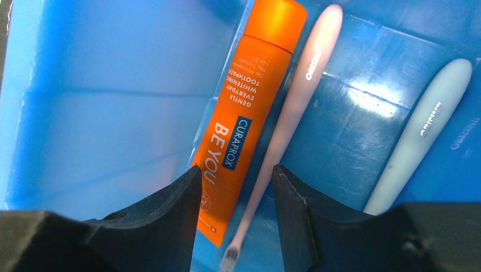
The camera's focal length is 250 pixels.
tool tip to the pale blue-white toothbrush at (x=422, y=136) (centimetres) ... 11
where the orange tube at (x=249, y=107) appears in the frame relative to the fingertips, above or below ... above
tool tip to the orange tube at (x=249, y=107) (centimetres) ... 4
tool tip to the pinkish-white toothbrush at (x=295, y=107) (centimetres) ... 5
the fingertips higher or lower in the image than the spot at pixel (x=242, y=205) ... higher
